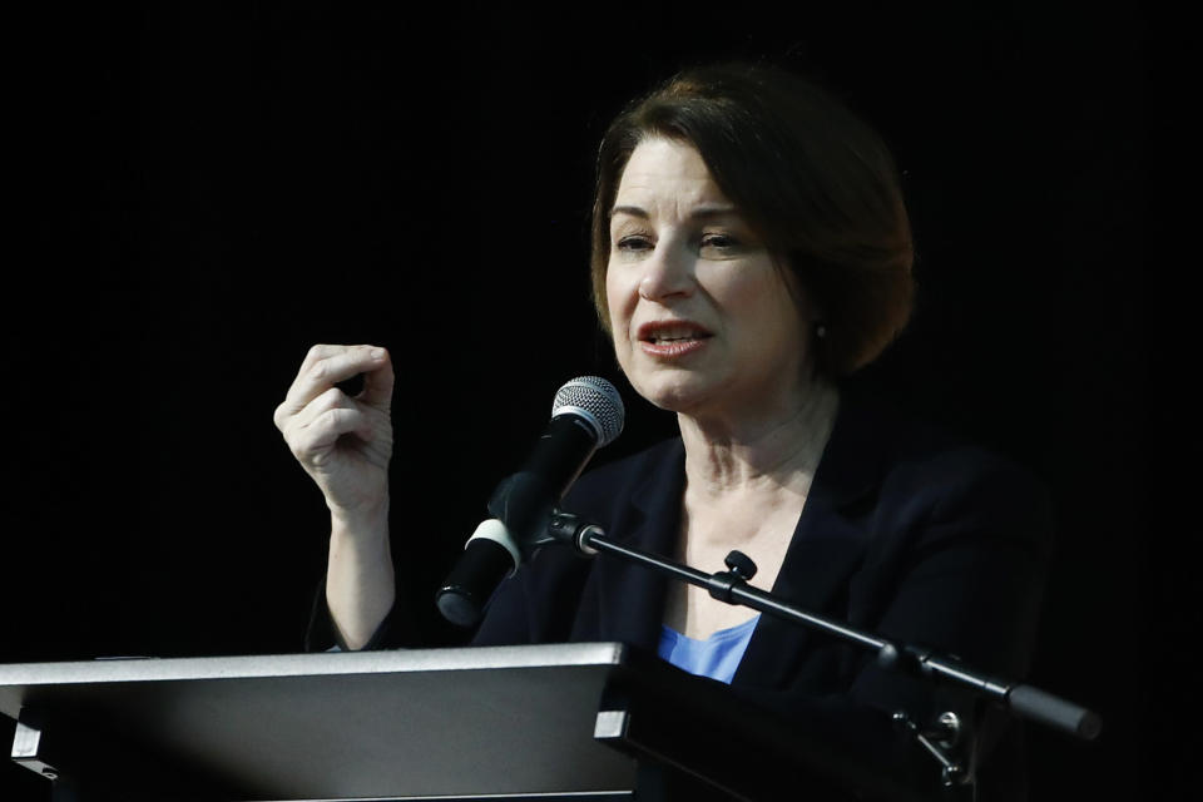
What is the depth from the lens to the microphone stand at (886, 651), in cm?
670.7
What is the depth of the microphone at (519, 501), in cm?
683.3
